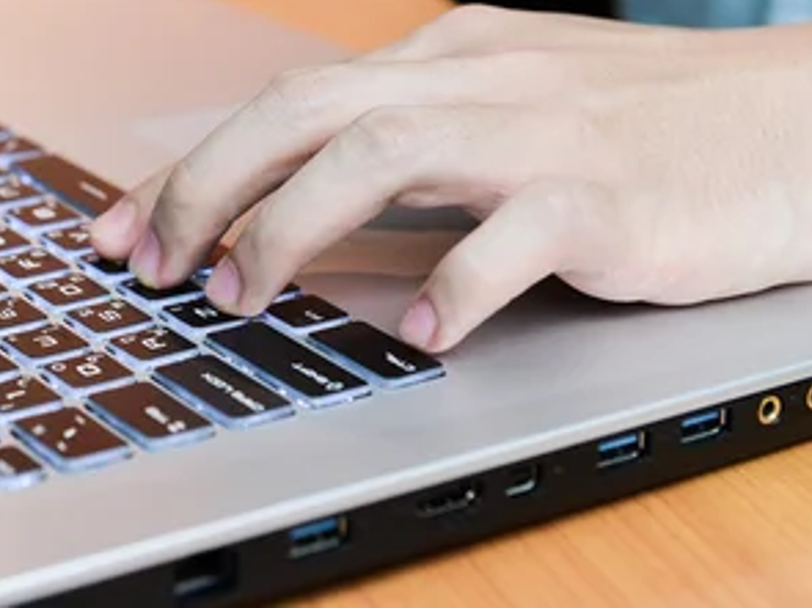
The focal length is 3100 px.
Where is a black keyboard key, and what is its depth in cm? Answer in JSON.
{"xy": [290, 364], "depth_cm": 73.3}
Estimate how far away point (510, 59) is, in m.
0.81
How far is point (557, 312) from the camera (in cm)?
76.9
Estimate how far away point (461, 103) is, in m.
0.79
